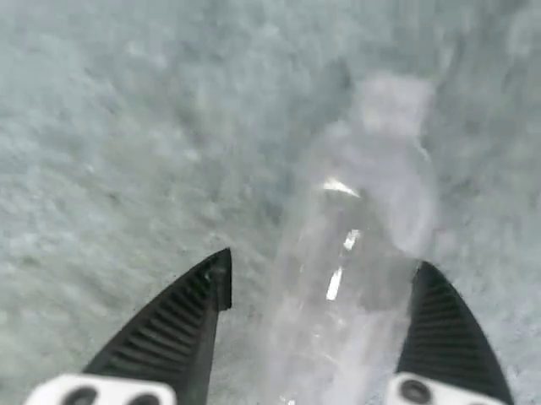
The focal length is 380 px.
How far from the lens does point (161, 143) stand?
0.410 feet

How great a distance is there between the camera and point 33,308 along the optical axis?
0.486ft

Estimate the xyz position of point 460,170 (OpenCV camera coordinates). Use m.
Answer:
(0.061, -0.011, 0.127)

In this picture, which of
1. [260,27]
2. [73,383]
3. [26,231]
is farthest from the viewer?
[26,231]

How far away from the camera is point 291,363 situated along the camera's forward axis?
160 mm

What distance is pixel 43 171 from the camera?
0.423 feet

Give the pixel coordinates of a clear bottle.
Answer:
(355, 245)

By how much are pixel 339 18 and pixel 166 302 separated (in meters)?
0.095

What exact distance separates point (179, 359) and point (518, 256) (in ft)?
0.402

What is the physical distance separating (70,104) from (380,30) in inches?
3.84

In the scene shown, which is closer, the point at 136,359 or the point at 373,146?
the point at 136,359

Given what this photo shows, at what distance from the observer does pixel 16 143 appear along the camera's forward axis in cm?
12.6

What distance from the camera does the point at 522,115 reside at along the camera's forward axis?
121 millimetres

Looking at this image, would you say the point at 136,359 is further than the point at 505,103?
No

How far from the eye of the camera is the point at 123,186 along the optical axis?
0.131 m

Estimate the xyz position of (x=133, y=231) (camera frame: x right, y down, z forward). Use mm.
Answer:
(-52, 10, 137)

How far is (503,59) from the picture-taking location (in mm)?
115
